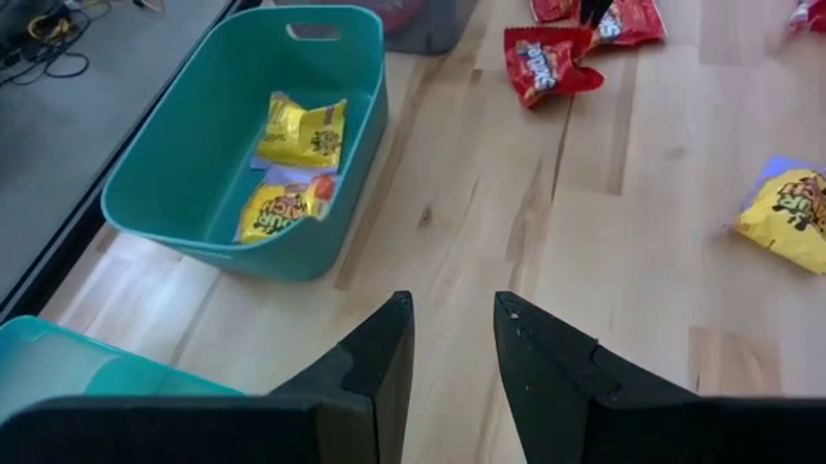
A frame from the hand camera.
How much approach distance remains between the fingertips and the yellow packet at pixel <302, 139> in mm?
About 237 millimeters.
What vertical offset, in the gripper frame, lies between the yellow packet at pixel <302, 139> and the gripper's approach axis in mm?
15 millimeters up.
From the camera, how far is the pale mint plastic bin at pixel <58, 362> in mm?
The camera is 270 millimeters from the pale mint plastic bin at pixel <58, 362>.
